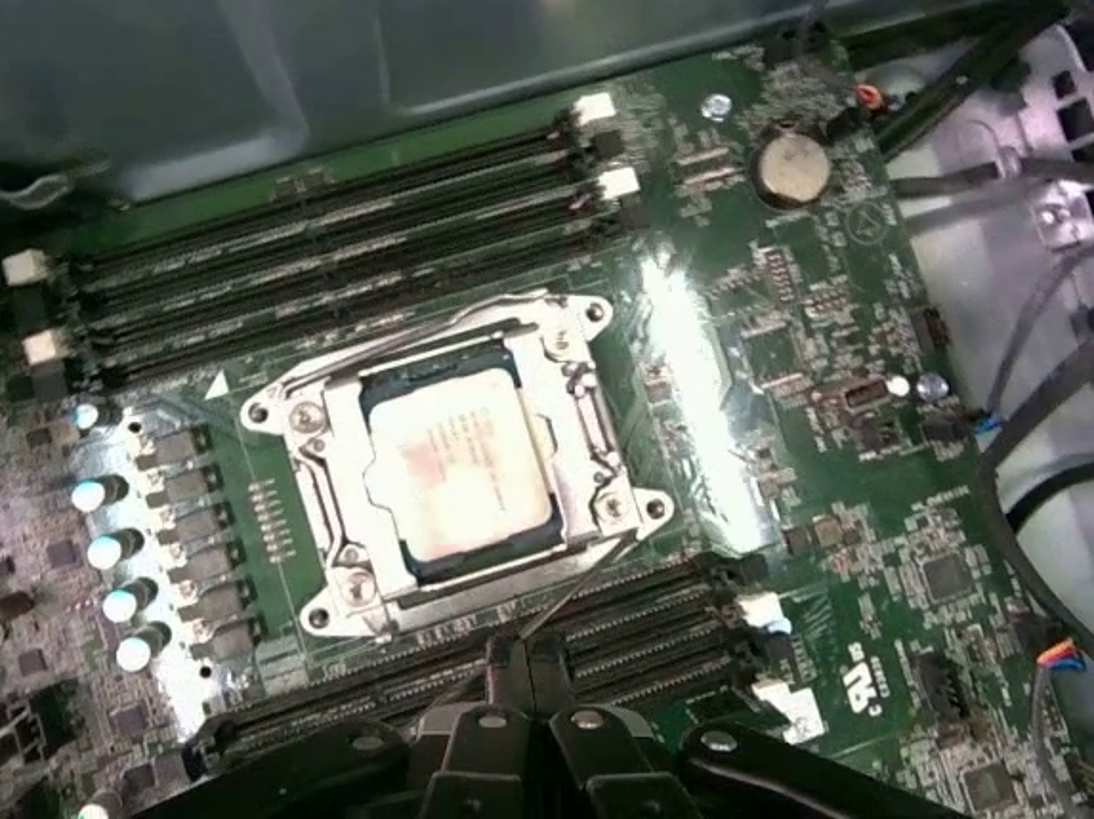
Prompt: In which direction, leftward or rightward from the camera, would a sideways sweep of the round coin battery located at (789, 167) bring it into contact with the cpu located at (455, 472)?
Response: leftward

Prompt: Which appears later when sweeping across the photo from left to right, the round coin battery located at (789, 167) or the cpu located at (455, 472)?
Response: the round coin battery

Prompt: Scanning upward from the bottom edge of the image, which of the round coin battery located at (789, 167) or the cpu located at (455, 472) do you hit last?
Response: the round coin battery

